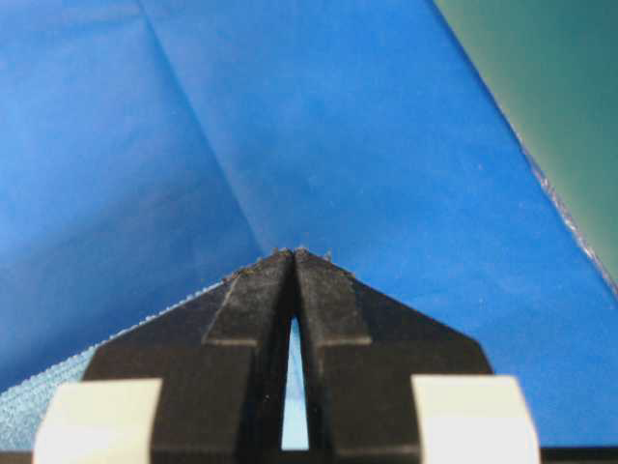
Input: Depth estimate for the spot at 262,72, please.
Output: Around 35.3 cm
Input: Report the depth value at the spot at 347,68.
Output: Around 35.7 cm
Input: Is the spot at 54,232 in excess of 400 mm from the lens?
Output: No
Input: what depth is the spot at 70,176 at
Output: Around 32.7 cm
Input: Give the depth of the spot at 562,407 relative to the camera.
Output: Around 29.9 cm
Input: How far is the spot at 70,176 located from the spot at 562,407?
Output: Around 27.1 cm
